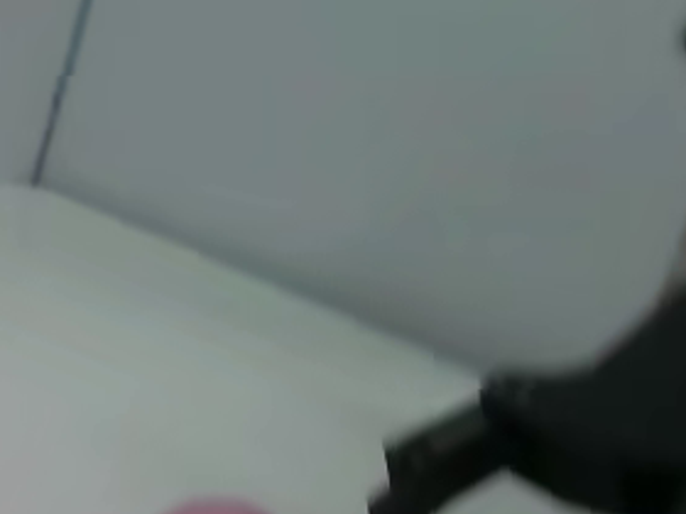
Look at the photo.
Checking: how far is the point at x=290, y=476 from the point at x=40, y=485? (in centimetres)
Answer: 11.6 cm or so.
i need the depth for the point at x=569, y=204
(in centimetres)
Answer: It's roughly 81.2 cm from the lens.
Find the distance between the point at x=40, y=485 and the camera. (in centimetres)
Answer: Looks like 49.9 cm.
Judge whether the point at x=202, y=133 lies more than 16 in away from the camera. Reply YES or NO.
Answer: YES
